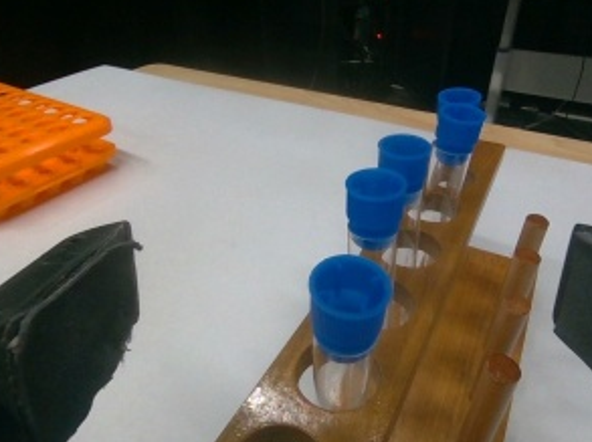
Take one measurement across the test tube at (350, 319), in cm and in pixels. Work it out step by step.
Real size ~ 3.9 cm
Opposite edges: (350, 255), (350, 408)
Size in the image = 408 - 255 = 153 px
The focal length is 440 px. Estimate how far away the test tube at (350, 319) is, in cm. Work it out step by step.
Depth = focal length * real size / size in the image = 440 * 3.9 / 153 = 11.2 cm
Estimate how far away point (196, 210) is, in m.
0.336
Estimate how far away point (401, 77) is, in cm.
210.4
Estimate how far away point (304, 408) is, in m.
0.108
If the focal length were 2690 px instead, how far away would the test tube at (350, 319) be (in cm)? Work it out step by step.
Depth = focal length * real size / size in the image = 2690 * 3.9 / 153 = 68.6 cm
